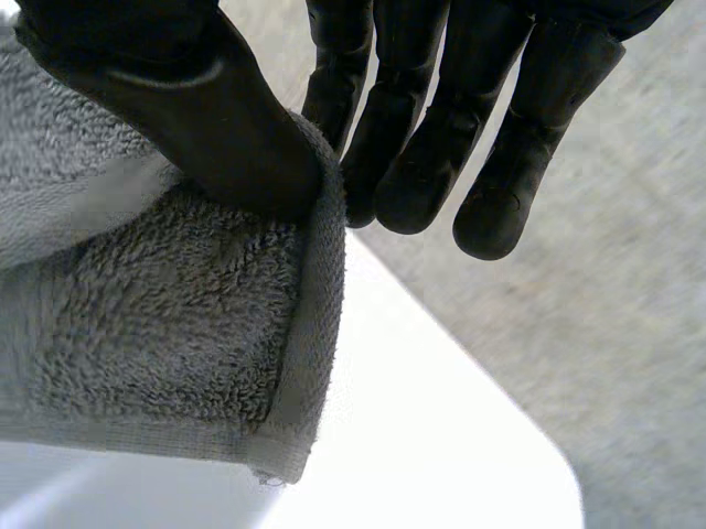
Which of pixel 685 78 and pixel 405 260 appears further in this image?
pixel 405 260

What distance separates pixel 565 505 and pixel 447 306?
0.268 metres

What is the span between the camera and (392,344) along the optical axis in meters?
0.493

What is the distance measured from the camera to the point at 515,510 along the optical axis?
42.1cm

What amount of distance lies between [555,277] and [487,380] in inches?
6.40

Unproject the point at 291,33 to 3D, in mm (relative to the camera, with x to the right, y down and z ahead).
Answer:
(-81, -323, 613)

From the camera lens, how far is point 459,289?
59.3cm

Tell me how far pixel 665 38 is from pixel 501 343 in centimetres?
38.9

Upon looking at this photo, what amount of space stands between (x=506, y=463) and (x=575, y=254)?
257 mm

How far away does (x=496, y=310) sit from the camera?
1.894 feet

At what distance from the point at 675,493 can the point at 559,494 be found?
16.2 centimetres

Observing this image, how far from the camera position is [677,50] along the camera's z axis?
1.459ft

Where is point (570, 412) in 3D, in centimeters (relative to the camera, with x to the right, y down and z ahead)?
(29.1, 19.9, 56.6)

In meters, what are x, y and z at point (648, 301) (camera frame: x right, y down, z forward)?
(0.349, 0.047, 0.502)

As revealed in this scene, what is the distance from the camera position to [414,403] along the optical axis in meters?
0.435

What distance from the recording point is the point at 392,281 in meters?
0.604

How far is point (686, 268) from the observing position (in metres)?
0.480

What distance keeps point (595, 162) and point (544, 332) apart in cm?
21.7

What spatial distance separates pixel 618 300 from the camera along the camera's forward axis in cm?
51.5

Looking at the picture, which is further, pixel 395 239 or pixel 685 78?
pixel 395 239
